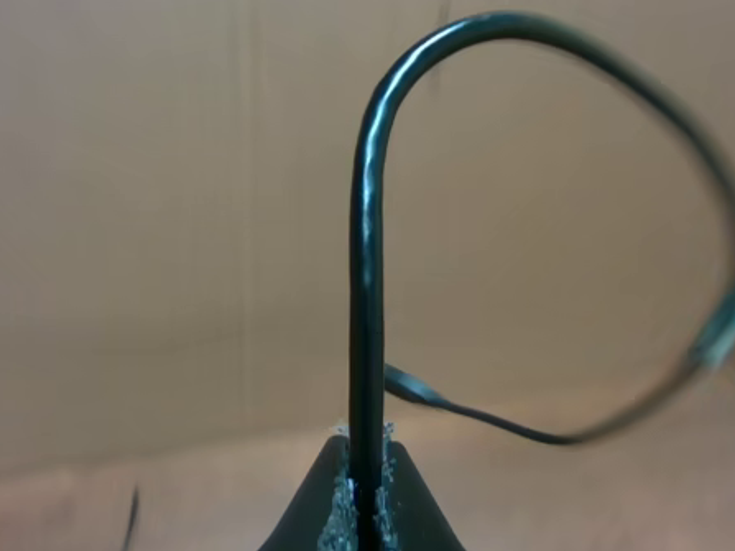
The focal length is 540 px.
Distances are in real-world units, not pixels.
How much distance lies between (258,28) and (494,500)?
0.645 m

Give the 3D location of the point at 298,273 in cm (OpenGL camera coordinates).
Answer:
(-8.3, 0.2, -64.2)

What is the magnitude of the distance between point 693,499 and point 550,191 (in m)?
0.502

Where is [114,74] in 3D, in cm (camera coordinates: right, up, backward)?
(-21.8, 17.3, -46.1)

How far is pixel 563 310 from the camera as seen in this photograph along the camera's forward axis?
0.823 m

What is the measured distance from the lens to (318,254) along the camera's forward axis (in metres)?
0.633

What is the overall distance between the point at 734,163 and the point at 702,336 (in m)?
0.392

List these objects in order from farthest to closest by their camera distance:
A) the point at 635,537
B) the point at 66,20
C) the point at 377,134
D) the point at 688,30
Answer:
the point at 635,537 → the point at 688,30 → the point at 66,20 → the point at 377,134

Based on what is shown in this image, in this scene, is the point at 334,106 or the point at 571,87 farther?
the point at 571,87

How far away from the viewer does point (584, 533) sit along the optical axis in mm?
703

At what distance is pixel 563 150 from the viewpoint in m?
0.639

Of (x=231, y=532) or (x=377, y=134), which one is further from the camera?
(x=231, y=532)

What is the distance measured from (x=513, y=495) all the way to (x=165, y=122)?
64.2 cm

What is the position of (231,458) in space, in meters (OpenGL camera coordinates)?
(-0.189, -0.253, -0.739)

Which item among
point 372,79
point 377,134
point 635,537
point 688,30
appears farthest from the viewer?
point 635,537

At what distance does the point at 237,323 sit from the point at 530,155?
1.336 ft

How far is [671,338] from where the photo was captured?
0.963 meters

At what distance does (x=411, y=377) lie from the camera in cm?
81.7

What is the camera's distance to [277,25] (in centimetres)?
47.3

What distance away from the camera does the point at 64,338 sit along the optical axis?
0.605m

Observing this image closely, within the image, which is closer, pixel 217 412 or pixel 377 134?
pixel 377 134

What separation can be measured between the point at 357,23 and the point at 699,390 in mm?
870

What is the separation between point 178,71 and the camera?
473 millimetres
